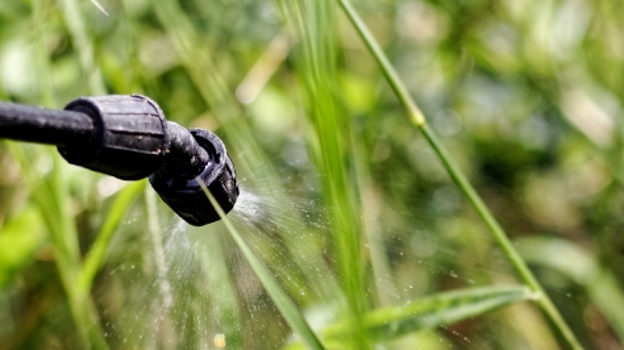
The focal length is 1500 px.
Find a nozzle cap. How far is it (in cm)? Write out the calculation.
Position in the image: (200, 183)
Opposite edges: (178, 213), (225, 146)
Apparent size = √((225 - 178)² + (213 - 146)²) = 82 px
Physical size ≈ 2.6 cm
Depth = focal length × physical size / apparent size = 1500 × 2.6 / 82 = 47.6 cm
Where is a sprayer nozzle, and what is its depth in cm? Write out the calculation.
Position in the image: (156, 154)
Opposite edges: (66, 107), (238, 198)
Apparent size = √((238 - 66)² + (198 - 107)²) = 195 px
Physical size ≈ 5.7 cm
Depth = focal length × physical size / apparent size = 1500 × 5.7 / 195 = 43.8 cm
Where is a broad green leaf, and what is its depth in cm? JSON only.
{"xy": [415, 317], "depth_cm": 61.7}
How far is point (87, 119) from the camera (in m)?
0.42
